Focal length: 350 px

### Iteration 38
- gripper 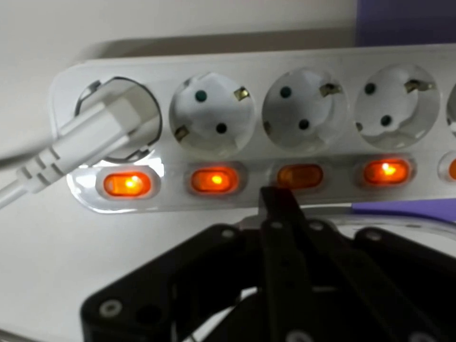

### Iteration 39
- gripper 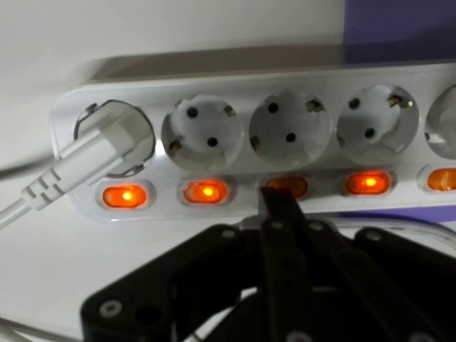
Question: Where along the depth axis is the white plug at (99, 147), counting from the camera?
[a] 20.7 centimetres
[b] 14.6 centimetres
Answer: [b] 14.6 centimetres

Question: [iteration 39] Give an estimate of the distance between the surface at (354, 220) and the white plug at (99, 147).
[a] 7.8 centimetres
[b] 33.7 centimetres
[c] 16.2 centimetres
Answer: [c] 16.2 centimetres

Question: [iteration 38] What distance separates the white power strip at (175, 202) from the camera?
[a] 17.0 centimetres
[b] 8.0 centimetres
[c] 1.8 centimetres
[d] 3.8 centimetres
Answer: [a] 17.0 centimetres

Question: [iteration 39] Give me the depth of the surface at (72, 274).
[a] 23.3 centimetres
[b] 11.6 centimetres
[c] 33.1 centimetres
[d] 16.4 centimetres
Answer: [a] 23.3 centimetres

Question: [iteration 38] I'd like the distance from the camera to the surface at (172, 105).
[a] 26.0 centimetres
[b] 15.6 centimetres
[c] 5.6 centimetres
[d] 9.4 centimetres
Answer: [b] 15.6 centimetres

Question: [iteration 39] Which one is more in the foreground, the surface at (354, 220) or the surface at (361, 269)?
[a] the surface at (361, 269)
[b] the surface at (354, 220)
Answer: [a] the surface at (361, 269)

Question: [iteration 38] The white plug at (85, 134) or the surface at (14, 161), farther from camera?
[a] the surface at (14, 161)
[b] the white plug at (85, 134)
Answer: [a] the surface at (14, 161)

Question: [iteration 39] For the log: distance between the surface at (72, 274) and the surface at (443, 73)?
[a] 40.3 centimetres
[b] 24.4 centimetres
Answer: [b] 24.4 centimetres

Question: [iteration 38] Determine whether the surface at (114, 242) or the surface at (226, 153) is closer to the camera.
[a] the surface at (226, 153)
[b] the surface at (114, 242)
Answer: [a] the surface at (226, 153)

